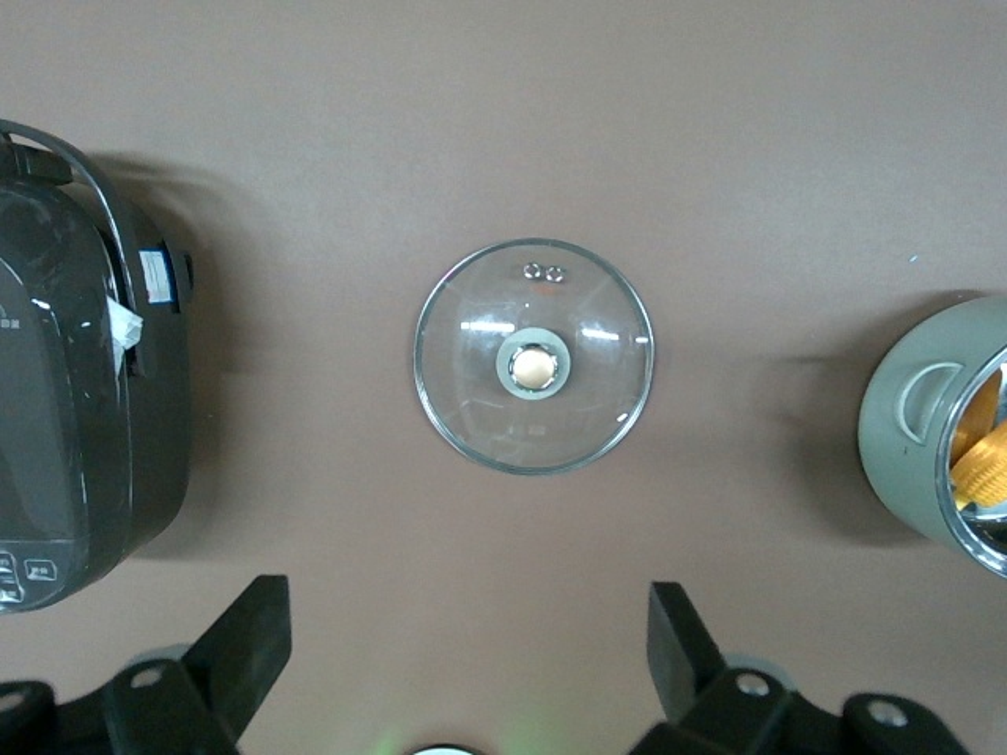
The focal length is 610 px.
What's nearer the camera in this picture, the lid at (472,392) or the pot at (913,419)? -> The pot
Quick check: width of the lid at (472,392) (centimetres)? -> Approx. 24.3 cm
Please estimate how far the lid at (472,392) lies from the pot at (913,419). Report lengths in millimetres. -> Approx. 395 mm
